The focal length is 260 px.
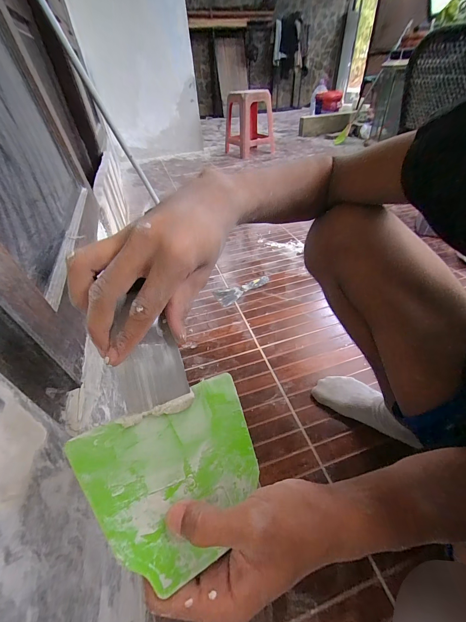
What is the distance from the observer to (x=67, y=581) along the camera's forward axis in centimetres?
24.4

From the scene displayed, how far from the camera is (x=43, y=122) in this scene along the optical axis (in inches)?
24.33

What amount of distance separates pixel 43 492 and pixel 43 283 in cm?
24.3

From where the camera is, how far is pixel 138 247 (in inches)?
6.76

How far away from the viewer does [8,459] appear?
0.214 m

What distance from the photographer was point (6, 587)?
0.184 meters

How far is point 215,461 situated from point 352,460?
450 millimetres

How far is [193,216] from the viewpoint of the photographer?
19.2 cm

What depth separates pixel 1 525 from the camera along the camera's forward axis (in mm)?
192

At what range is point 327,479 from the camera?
0.492 m

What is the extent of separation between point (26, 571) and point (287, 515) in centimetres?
21.3

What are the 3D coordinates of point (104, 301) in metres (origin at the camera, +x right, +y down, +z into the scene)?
(-0.084, -0.006, 0.172)

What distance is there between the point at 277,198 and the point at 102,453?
27.5 cm

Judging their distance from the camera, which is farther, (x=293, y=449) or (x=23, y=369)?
(x=293, y=449)

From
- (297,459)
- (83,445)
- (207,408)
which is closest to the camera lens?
(83,445)

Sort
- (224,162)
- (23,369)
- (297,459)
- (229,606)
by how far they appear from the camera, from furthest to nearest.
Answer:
(224,162), (297,459), (23,369), (229,606)

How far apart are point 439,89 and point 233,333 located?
2.593 metres

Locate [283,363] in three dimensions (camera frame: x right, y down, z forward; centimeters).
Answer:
(13.4, 14.1, 70.2)

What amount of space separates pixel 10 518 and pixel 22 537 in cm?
2.2

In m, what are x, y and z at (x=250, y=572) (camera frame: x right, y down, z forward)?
(0.010, 0.151, 0.152)

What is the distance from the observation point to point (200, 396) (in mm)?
212

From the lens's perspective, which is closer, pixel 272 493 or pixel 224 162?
pixel 272 493
